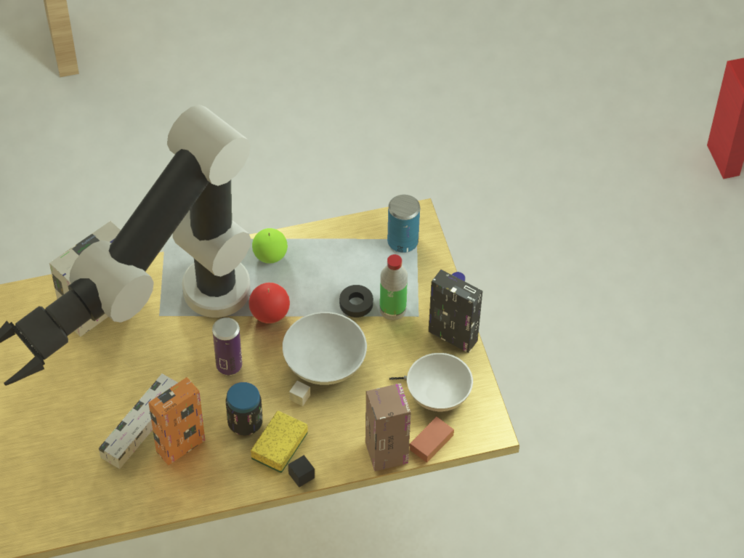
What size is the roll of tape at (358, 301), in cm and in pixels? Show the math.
Real size ≈ 6.9 cm
Opposite edges: (339, 301), (373, 301)
Size in the image = 373 − 339 = 34 px
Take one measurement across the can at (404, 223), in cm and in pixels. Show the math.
Real size ≈ 6.3 cm
Opposite edges: (388, 223), (419, 224)
Size in the image = √((419 − 388)² + (224 − 223)²) = 31 px
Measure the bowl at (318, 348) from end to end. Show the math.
Real size ≈ 16.8 cm
Opposite edges: (282, 348), (366, 348)
Size in the image = 366 − 282 = 84 px
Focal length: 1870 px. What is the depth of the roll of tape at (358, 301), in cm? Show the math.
Depth = focal length × real size / size in the image = 1870 × 6.9 / 34 = 379.5 cm
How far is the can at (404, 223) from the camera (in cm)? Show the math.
Depth = focal length × real size / size in the image = 1870 × 6.3 / 31 = 380.0 cm
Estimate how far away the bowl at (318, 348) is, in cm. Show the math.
Depth = focal length × real size / size in the image = 1870 × 16.8 / 84 = 374.0 cm
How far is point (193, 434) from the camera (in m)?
3.613
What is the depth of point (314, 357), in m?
3.776
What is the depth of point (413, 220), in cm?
385.2
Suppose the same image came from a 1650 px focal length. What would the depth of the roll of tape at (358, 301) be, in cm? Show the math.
Depth = focal length × real size / size in the image = 1650 × 6.9 / 34 = 334.9 cm
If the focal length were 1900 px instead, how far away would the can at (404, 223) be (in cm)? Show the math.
Depth = focal length × real size / size in the image = 1900 × 6.3 / 31 = 386.1 cm
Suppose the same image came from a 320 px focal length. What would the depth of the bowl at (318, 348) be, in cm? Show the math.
Depth = focal length × real size / size in the image = 320 × 16.8 / 84 = 64.0 cm
